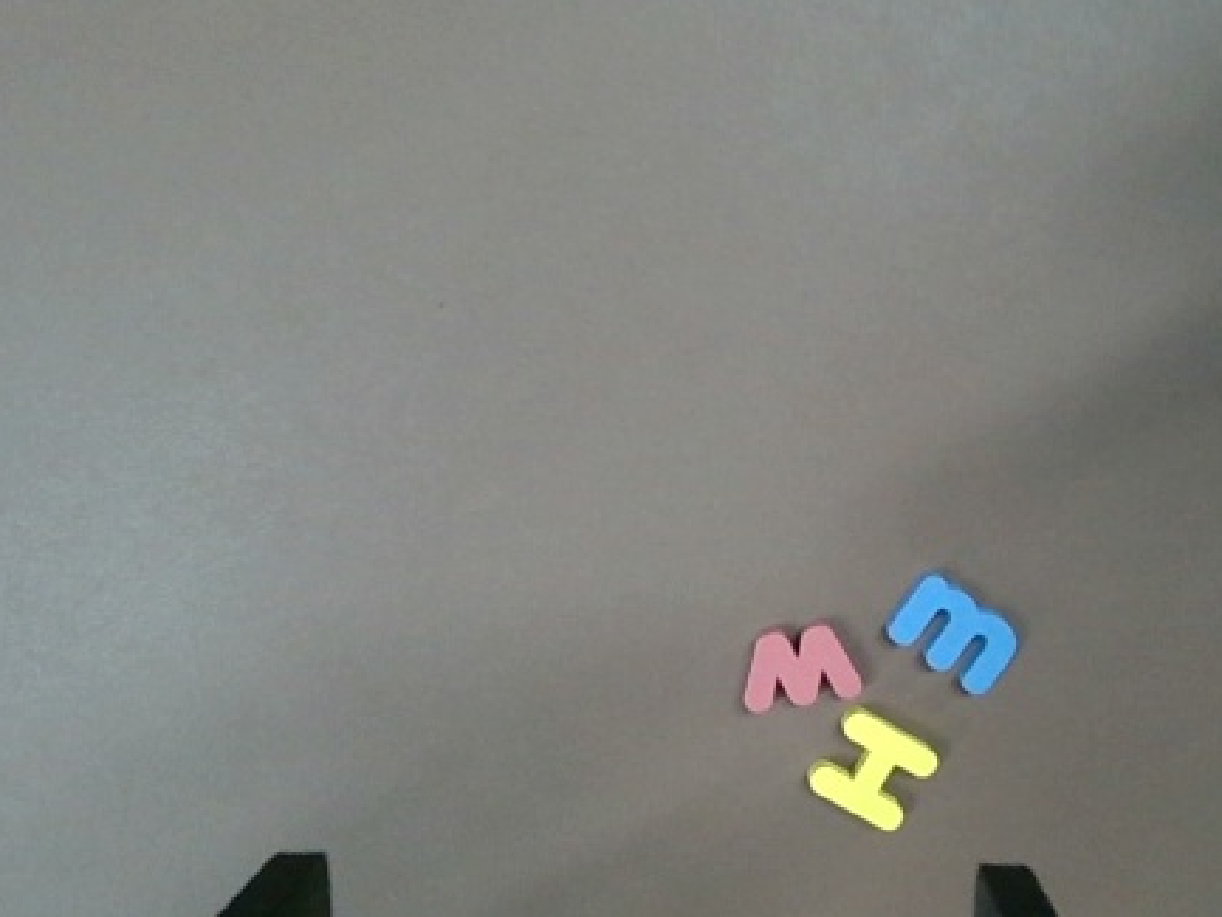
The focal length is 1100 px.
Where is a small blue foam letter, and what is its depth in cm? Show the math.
Location: (935, 596)
Opposite edges: (906, 601), (1006, 669)
Span in the image = √((1006 - 906)² + (669 - 601)²) = 121 px
True span ≈ 3.7 cm
Depth = focal length · true span / span in the image = 1100 · 3.7 / 121 = 33.6 cm
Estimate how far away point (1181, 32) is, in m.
0.309
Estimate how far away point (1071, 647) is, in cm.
33.7
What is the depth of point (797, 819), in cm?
34.7
